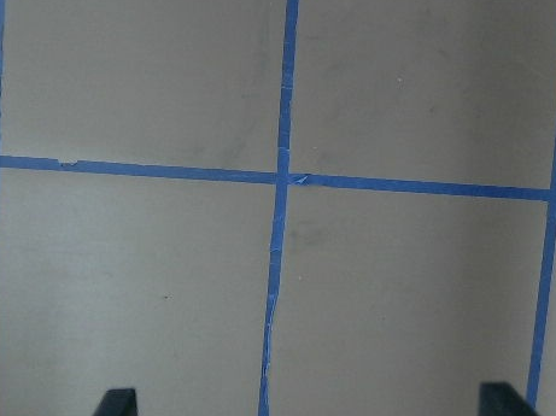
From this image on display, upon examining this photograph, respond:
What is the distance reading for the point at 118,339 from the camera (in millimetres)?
480

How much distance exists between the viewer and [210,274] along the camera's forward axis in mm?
478

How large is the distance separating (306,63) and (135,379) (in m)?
0.31

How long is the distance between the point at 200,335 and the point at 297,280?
96 mm

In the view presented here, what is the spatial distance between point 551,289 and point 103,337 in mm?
389

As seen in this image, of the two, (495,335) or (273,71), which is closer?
(273,71)

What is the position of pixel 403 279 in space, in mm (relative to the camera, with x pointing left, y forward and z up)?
(-107, 485, -61)

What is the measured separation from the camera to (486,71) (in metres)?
0.47

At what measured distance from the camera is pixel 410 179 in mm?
477

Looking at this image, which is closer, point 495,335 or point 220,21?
point 220,21

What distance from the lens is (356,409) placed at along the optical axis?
49.5cm

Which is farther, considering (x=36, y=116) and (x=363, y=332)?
(x=363, y=332)

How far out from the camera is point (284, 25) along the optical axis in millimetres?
460

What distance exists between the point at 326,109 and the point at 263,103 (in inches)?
2.07

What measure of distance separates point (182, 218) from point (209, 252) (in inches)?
1.44

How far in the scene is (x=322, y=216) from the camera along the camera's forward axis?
477 mm

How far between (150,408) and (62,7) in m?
0.35

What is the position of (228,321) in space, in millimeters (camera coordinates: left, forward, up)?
(43, 482, -97)

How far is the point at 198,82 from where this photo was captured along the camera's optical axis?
18.15 inches

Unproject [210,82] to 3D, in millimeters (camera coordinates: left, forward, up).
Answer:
(56, 461, 104)

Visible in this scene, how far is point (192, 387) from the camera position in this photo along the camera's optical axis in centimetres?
48.7
